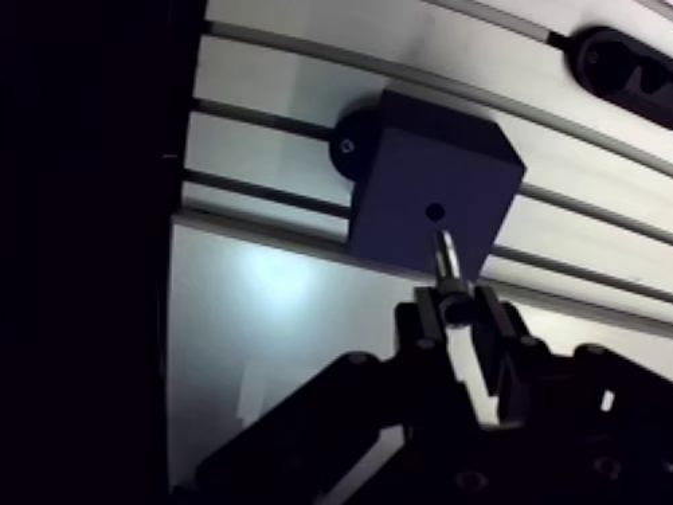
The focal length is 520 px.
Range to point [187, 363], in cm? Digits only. 41.2
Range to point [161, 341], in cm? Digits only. 40.9
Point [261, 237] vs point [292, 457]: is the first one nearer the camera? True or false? False
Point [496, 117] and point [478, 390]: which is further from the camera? point [478, 390]
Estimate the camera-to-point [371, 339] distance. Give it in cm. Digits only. 38.8
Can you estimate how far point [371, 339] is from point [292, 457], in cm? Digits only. 29.4
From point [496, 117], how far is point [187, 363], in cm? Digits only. 30.5
